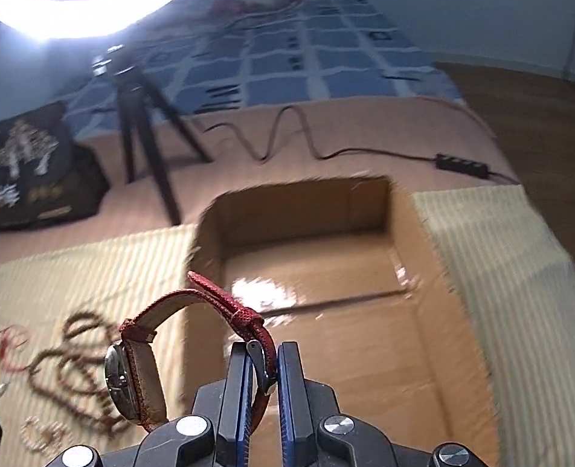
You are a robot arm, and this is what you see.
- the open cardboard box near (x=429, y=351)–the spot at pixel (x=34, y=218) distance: 47.7 cm
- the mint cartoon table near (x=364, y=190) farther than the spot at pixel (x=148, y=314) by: no mint cartoon table visible
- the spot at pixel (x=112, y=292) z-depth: 33.0 cm
